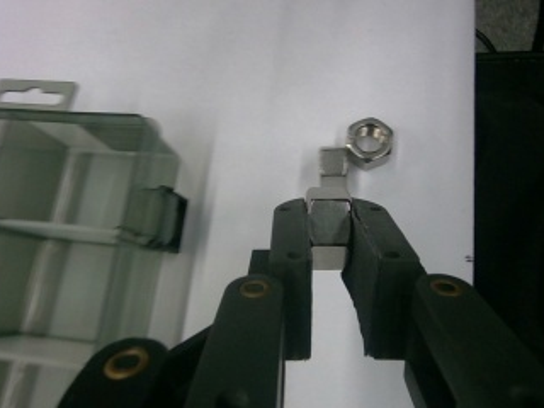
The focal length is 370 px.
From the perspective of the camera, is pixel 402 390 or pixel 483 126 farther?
pixel 483 126

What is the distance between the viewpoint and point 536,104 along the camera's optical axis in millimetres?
274

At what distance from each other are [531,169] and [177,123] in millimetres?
240

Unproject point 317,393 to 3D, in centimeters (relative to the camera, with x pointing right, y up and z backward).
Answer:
(2.0, -8.2, -15.8)

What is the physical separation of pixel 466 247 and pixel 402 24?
0.12m

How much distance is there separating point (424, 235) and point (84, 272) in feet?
0.54

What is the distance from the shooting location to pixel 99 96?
21.5cm

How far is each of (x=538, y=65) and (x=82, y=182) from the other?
38.5 centimetres

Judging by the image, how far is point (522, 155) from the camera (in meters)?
0.26

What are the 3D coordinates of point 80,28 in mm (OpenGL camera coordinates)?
(-115, 107, -230)

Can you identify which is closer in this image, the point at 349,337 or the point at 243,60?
the point at 349,337

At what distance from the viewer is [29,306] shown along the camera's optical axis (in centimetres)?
18.5

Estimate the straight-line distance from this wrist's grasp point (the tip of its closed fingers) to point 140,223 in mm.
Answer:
79

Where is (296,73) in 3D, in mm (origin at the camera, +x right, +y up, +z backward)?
(14, 70, -198)

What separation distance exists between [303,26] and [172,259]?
0.474 feet

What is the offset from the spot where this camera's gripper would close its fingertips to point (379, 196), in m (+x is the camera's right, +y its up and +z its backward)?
(0.034, 0.011, -0.062)

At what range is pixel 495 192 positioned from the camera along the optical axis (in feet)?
0.83

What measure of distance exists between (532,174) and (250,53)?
20.9 cm

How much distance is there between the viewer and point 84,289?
186mm

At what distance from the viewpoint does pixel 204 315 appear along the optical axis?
17.4cm

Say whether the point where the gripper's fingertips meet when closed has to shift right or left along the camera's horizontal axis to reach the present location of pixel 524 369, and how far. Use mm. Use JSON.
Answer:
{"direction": "right", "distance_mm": 16}

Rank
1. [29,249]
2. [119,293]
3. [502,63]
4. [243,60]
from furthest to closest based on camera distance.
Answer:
[502,63] > [243,60] > [29,249] > [119,293]

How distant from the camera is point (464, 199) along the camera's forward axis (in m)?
0.17

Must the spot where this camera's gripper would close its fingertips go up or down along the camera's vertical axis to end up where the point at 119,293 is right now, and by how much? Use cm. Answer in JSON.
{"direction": "down", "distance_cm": 2.6}

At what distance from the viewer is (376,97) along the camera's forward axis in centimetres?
18.7

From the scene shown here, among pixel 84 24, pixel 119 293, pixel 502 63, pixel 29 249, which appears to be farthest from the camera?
pixel 502 63

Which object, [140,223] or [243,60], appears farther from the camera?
[243,60]
